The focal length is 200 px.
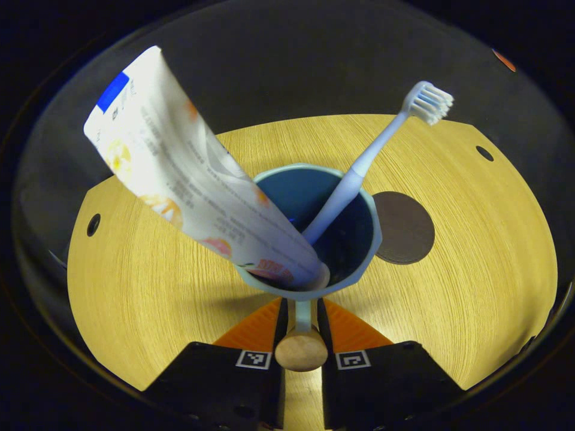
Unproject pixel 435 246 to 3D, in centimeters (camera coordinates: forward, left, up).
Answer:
(18.2, -18.3, -4.3)

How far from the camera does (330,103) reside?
0.28m

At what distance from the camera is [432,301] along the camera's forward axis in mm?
150

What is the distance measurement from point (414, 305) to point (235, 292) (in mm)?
200

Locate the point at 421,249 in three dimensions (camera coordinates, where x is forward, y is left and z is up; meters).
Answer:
(0.183, -0.158, -0.044)

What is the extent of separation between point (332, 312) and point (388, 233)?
134 mm

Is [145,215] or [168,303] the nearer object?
[168,303]

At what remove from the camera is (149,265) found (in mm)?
209

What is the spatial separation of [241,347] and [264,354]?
1.3 centimetres

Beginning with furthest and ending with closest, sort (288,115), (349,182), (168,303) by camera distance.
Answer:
1. (288,115)
2. (168,303)
3. (349,182)

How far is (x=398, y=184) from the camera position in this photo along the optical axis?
23.1 cm

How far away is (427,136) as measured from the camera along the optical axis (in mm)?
284

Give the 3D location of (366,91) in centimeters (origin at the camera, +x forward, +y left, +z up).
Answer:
(24.9, -13.4, 25.2)

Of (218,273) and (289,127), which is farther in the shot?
(289,127)

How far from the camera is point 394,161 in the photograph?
25.2 cm

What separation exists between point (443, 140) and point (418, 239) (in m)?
0.29

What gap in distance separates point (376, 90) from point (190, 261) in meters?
0.42

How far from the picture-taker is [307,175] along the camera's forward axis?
132 millimetres

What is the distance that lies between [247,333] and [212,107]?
33.9 cm

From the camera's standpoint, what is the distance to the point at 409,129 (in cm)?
29.5

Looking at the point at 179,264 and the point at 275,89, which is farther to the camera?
the point at 275,89

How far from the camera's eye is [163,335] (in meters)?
0.16

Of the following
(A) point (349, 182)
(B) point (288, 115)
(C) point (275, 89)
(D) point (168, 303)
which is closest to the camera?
(A) point (349, 182)
